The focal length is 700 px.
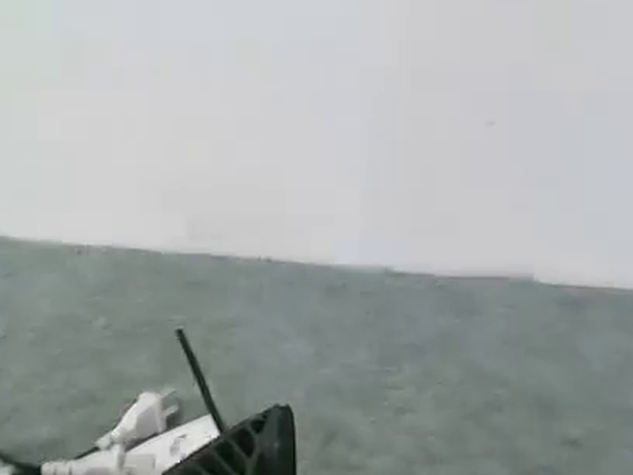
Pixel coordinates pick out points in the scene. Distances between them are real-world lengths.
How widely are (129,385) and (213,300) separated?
0.301ft

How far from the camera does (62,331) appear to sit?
0.439 meters

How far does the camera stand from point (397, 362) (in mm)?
423

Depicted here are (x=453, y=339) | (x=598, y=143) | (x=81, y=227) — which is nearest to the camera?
(x=453, y=339)

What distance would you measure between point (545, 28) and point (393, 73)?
0.347ft

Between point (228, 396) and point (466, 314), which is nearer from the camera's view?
point (228, 396)

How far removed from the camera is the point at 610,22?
18.44 inches

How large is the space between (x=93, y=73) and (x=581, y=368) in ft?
1.304

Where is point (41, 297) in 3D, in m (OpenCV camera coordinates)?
(-0.180, 0.040, 0.468)

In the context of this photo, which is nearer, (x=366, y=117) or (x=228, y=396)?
(x=228, y=396)

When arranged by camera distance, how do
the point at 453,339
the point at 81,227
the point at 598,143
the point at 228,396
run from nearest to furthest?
the point at 228,396 < the point at 453,339 < the point at 598,143 < the point at 81,227

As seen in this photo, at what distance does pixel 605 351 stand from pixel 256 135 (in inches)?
11.51

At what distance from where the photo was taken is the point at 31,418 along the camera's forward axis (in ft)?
1.233

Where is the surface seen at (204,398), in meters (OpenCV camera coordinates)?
(-0.063, 0.090, 0.391)

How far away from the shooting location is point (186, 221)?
22.79 inches

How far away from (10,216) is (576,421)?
0.446 metres

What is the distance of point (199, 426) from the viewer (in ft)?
1.224

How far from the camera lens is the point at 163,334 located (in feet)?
1.439

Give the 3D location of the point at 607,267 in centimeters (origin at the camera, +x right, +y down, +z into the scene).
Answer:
(23.4, 2.4, 55.4)

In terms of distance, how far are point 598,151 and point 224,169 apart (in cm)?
28.2

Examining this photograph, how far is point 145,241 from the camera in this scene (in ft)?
1.843

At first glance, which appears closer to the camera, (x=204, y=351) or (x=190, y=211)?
(x=204, y=351)

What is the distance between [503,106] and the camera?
0.503 m
